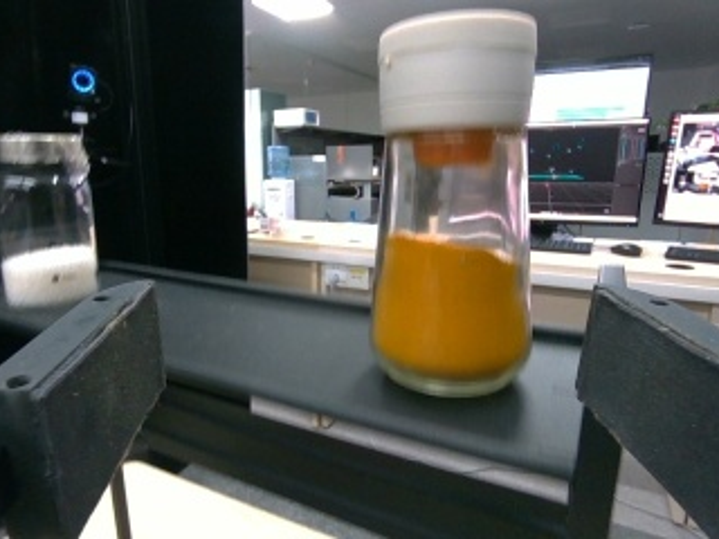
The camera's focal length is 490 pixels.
What depth does the camera see pixel (223, 261) at?
~1.61 m

Where in the image can you see a metal lid?
(37, 149)

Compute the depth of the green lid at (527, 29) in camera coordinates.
I can't see the green lid here.

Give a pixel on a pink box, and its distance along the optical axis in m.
I don't see the pink box anywhere in the frame.

